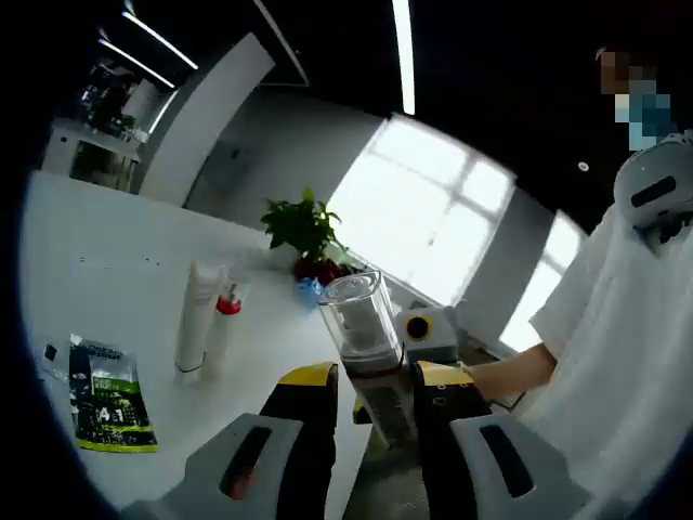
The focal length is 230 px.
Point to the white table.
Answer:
(120, 270)

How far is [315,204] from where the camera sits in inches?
40.50

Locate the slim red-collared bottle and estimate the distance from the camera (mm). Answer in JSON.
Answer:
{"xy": [223, 325], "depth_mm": 244}

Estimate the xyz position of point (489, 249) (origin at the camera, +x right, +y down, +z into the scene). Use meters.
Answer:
(1.270, -0.179, 2.185)

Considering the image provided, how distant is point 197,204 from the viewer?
8.202ft

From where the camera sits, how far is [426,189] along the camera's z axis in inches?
91.52

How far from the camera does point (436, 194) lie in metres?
2.311

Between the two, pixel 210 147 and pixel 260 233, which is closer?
pixel 260 233

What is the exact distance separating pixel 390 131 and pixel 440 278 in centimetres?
179.9

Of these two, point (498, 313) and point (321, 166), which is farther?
point (321, 166)

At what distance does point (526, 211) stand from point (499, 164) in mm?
649

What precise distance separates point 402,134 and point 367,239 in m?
1.336

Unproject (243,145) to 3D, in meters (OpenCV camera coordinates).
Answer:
(-1.747, -1.668, 2.486)

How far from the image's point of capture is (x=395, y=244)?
2357mm

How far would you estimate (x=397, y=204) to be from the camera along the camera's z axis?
2.355m

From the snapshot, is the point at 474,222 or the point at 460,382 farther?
the point at 474,222

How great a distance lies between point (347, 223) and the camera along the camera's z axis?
2.405 m

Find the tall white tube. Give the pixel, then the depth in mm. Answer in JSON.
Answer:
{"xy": [198, 325], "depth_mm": 199}

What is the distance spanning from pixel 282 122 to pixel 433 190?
2167 millimetres

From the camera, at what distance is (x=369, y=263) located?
2.378 meters

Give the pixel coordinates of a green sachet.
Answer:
[104,395]
